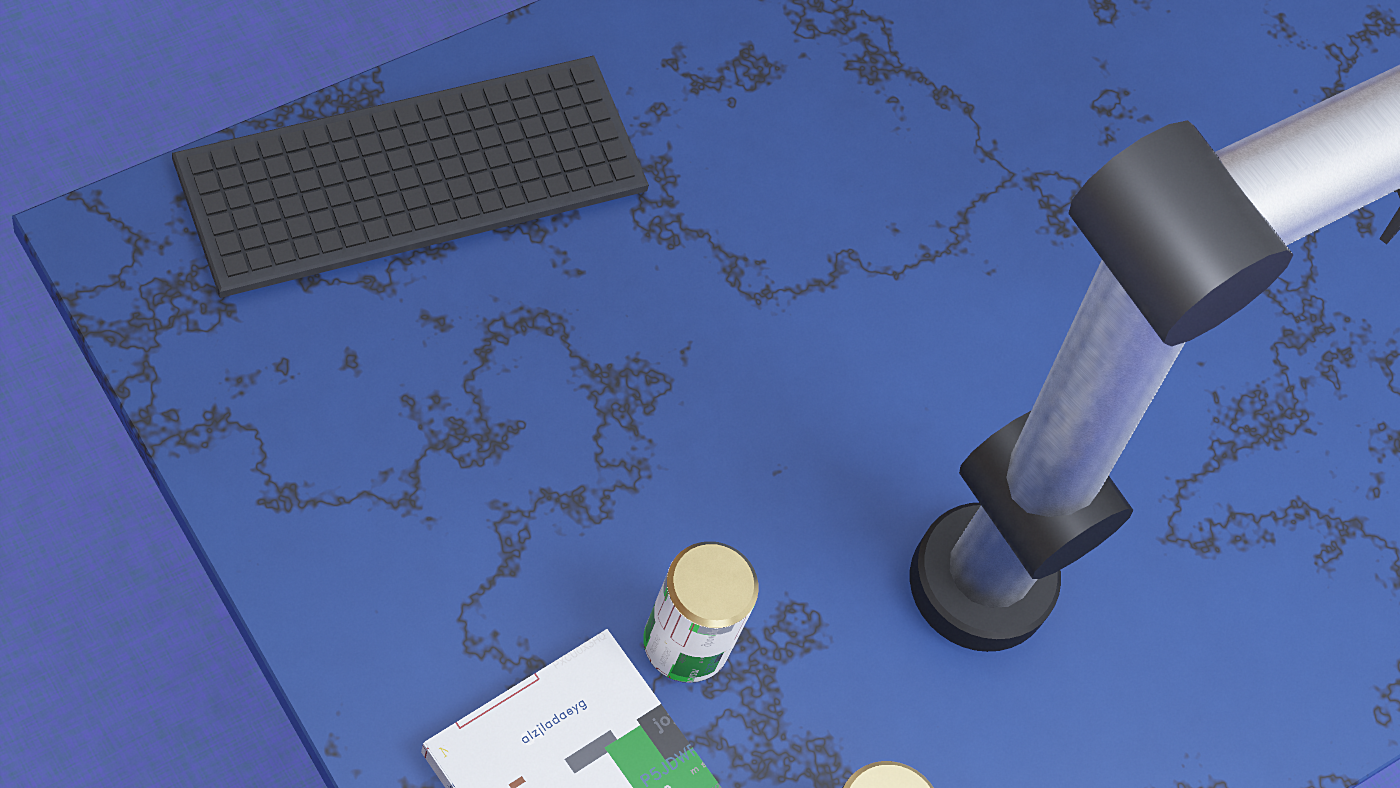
For the log: distance between the spot at pixel (629, 694) and the keyboard at (406, 175) in centimetres? Digits only. -> 47
Which sits further from the lens, the keyboard at (406, 175) or the spot at pixel (1331, 177)? -> keyboard at (406, 175)
the depth at the can at (700, 611) in centimetres? Digits only. -> 178
Which one is more in the foreground, the spot at pixel (44, 364) or the spot at pixel (528, 114)? -> spot at pixel (528, 114)
Depth estimate for the spot at pixel (466, 217), please. Measure in centimetres. Digits only. -> 201
The spot at pixel (679, 582) closer than 400 cm to the lens? (Y/N) -> Y
From where this photo was taken, how far away is the spot at pixel (629, 694) in centimetres? Digits only. -> 185
What is the distance between the camera and the spot at pixel (328, 743) in centimetres? Digits only. -> 182
